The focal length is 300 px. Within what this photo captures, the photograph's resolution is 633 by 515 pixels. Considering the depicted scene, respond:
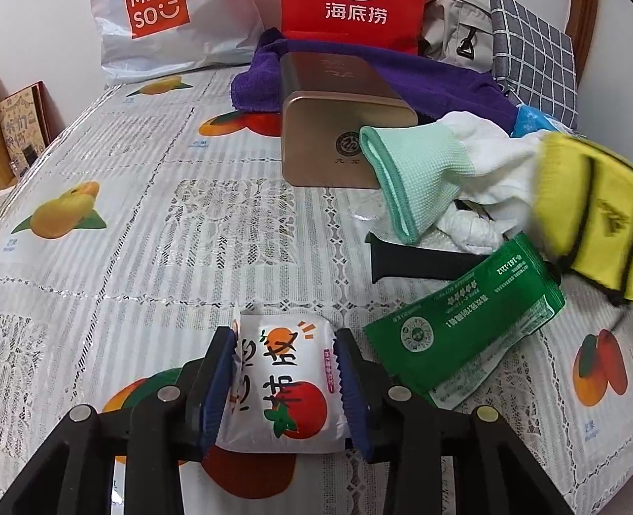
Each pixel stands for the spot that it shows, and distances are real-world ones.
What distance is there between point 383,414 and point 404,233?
10.8 cm

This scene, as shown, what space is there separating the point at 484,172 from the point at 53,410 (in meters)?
0.259

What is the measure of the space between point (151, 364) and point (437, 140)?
0.185 meters

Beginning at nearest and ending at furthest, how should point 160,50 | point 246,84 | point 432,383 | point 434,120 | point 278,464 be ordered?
point 278,464
point 432,383
point 246,84
point 434,120
point 160,50

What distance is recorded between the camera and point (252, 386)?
4.13 inches

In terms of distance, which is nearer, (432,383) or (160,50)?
(432,383)

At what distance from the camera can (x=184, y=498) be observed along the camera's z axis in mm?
78

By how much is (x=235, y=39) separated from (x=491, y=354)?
17.81 inches

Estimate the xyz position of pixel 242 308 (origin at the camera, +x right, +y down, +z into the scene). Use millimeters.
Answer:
(-33, 23, 134)

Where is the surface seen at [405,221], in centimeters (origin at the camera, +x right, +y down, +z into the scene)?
(4.7, -1.9, 15.5)

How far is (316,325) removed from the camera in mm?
126

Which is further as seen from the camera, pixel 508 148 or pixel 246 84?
pixel 246 84

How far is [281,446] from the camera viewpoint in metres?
0.094

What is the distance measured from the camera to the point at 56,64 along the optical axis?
372mm

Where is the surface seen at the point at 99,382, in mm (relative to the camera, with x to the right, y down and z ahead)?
(-94, 56, 100)

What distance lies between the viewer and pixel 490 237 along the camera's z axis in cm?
15.6

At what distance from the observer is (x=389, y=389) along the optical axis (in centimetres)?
8.2

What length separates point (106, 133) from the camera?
23.5 cm

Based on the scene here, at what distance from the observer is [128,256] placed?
0.144m

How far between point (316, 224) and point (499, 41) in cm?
47.2

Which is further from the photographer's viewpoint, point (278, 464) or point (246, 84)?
point (246, 84)

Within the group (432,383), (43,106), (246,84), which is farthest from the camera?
(43,106)

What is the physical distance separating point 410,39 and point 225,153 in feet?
1.312
